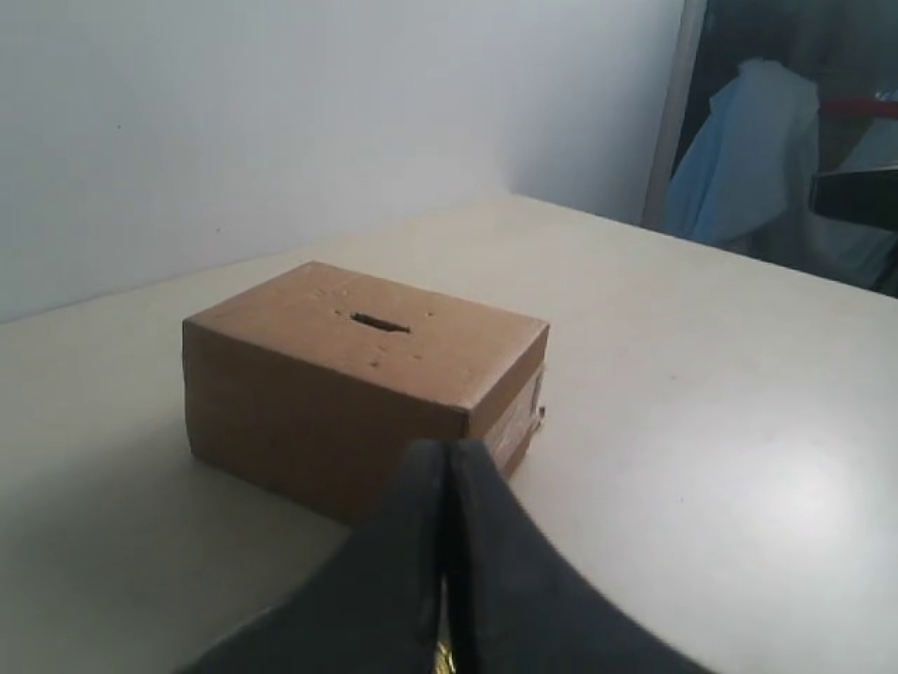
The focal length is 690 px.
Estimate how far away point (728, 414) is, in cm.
55.6
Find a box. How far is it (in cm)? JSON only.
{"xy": [351, 379], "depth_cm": 37.2}
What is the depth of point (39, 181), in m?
0.598
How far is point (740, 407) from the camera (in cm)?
56.8
